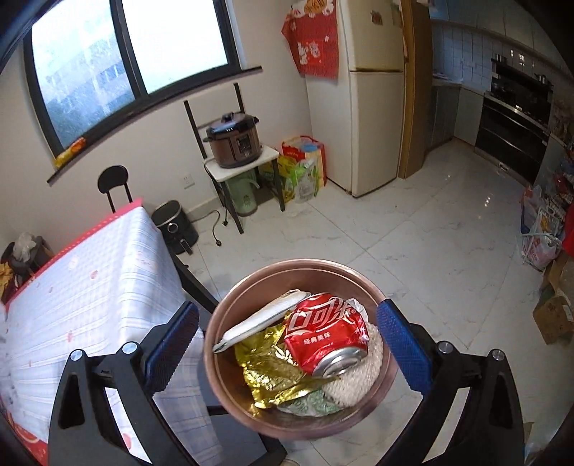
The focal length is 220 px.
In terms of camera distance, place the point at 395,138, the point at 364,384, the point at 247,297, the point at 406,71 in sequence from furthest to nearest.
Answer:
the point at 395,138
the point at 406,71
the point at 247,297
the point at 364,384

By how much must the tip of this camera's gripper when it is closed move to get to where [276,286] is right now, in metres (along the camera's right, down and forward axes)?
(-0.016, 0.041, 0.222)

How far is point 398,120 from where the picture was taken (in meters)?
1.194

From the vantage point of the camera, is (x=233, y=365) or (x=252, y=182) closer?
(x=233, y=365)

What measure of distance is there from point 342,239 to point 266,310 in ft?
3.412

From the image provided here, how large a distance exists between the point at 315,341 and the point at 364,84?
1218 millimetres

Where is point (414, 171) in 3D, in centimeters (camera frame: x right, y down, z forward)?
(110.3, -57.1, 160.5)

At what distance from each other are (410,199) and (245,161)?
1.165 metres

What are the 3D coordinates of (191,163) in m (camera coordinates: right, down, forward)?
(-0.640, -0.508, 1.346)

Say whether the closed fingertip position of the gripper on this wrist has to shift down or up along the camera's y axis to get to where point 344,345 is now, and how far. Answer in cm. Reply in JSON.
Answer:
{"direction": "down", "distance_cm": 7.8}

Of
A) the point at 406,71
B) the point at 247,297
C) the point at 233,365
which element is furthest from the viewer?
the point at 406,71

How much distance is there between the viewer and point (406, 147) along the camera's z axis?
1367mm

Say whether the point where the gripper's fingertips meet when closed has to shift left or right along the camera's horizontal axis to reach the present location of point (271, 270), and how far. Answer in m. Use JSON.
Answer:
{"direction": "left", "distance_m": 0.024}

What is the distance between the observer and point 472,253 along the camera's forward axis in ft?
3.320

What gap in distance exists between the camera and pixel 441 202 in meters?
1.343

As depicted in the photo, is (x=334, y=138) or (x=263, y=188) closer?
(x=334, y=138)

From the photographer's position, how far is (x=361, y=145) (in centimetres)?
118.0

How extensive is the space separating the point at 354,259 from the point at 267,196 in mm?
809

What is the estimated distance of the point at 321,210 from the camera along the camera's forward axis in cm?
146.3

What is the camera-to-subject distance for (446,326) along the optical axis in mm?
793

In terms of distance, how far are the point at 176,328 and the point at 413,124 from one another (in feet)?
5.624

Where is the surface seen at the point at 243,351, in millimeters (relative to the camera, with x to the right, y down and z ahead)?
(-61, 164, 287)

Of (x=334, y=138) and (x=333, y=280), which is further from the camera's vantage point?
(x=334, y=138)

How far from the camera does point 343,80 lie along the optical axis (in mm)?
947

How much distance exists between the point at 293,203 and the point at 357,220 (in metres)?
0.467

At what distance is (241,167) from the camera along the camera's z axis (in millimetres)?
1143

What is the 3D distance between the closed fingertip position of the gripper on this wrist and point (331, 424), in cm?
19.4
